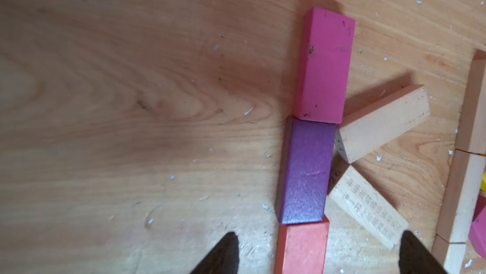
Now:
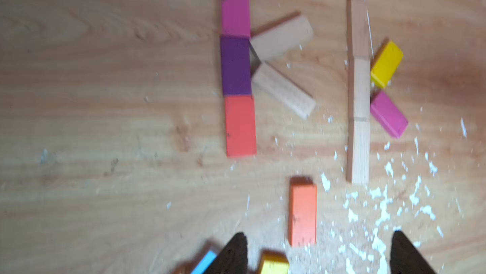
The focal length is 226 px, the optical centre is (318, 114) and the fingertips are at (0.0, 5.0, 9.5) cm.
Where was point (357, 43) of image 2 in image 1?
[478, 132]
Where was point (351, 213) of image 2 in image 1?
out of view
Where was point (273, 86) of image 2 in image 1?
[356, 204]
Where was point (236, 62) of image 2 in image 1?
[311, 167]
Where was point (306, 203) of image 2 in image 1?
out of view
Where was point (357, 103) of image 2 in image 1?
[459, 220]
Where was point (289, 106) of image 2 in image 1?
[373, 233]
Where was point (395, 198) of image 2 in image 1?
out of view
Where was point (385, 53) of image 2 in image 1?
out of view
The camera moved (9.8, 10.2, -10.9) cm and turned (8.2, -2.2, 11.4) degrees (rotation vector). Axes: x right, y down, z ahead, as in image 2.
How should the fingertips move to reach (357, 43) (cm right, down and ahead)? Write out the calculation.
Same point in image 1: (478, 132)
Lens distortion: small
With the camera's turn undone = (478, 132) rotated by (-8.2, 2.2, -11.4) degrees = (497, 131)
Parallax in x = 497 - 357 = 140 px
Pixels from centre = 497 - 318 = 179 px
Depth = (focal length * move right - pixels from centre * move ahead) / parallax = (226 * 9.8 - 179 * (-10.9)) / 140 = (2214.8 - (-1951.1)) / 140 = 4165.9 / 140 = 29.8 cm
Right of the camera: about 5.1 cm
Down from the camera: about -8.8 cm
Offset = (right, down, depth) - fingertips = (5.1, -8.8, 29.8) - (0.0, 5.0, 9.5) = (5.1, -13.8, 20.3) cm
Between the fingers? no
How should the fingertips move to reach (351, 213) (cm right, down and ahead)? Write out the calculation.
Same point in image 1: out of view, so can't triangulate
Estimated depth: about 29.0 cm
Right of the camera: about 4.1 cm
Down from the camera: about 11.8 cm
Offset = (right, down, depth) - fingertips = (4.1, 11.8, 29.0) - (0.0, 5.0, 9.5) = (4.1, 6.8, 19.5) cm
Between the fingers? no
